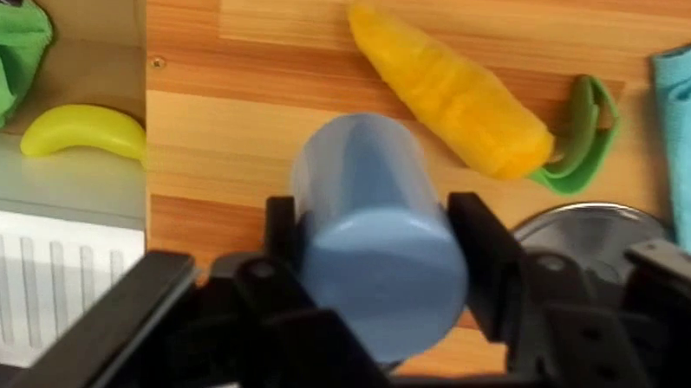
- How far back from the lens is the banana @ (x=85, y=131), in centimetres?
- 41cm
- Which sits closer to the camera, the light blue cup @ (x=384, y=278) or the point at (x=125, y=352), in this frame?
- the point at (x=125, y=352)
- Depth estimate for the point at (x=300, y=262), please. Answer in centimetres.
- 15cm
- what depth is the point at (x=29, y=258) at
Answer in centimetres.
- 37cm
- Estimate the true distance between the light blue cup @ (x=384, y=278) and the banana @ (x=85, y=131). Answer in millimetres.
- 325mm
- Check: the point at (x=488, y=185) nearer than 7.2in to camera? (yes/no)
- no
